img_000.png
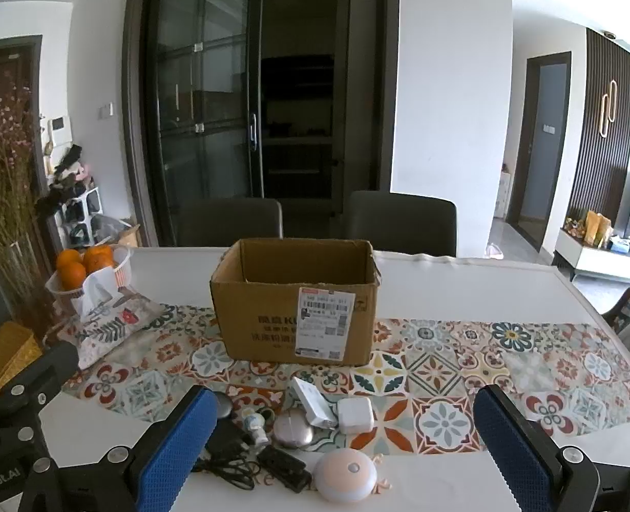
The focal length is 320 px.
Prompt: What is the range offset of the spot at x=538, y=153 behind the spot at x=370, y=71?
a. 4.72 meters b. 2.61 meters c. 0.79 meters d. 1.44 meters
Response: d.

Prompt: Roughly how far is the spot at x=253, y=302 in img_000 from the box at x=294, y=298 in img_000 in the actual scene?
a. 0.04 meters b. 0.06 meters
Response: b.

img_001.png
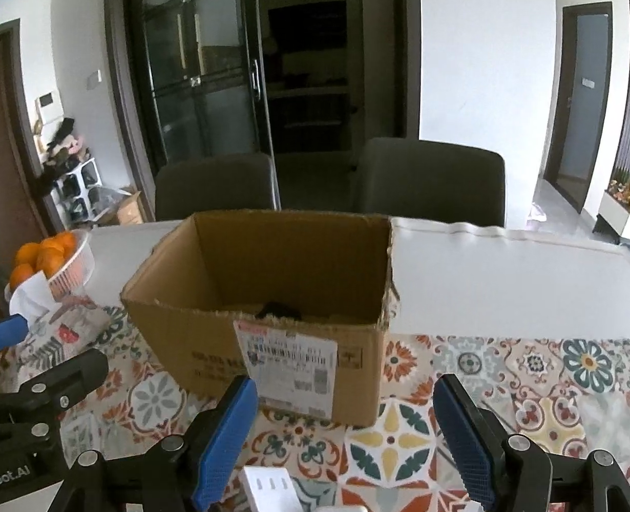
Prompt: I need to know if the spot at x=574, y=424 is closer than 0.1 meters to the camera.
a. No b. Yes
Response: a.

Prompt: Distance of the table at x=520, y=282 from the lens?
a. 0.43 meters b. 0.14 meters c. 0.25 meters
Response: a.

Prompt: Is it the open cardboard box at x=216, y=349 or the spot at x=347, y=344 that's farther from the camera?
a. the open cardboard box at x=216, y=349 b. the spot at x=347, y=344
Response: a.

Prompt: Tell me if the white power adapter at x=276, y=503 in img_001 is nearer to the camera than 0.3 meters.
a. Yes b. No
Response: a.

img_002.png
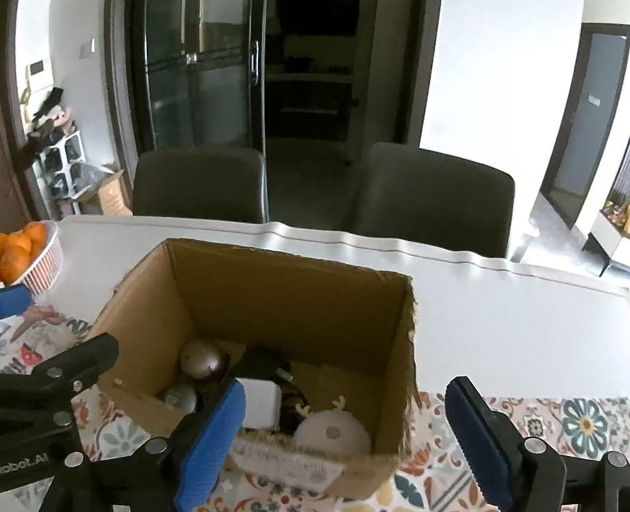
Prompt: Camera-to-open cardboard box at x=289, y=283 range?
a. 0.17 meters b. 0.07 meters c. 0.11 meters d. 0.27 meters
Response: d.

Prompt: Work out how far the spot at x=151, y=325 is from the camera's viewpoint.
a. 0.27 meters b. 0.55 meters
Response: a.

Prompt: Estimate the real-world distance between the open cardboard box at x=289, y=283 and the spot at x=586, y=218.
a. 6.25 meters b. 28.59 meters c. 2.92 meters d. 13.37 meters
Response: c.

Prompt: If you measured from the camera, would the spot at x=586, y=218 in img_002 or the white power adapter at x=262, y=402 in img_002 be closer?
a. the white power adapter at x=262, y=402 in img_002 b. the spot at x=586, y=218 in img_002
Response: a.

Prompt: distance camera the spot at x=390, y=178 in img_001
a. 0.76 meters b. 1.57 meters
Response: a.

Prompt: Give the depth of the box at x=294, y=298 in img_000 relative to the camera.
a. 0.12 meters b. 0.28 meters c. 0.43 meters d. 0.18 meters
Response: c.

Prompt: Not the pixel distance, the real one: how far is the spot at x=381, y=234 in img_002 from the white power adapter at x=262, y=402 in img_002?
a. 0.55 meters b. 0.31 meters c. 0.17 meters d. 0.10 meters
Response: a.

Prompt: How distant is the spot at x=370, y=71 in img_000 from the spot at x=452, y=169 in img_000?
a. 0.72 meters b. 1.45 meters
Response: a.

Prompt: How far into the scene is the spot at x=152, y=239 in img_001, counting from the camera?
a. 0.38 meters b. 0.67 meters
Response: b.

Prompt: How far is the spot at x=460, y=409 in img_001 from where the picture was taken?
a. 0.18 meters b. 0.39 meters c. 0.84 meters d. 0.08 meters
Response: d.

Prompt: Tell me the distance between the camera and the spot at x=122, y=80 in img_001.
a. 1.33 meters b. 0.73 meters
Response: a.

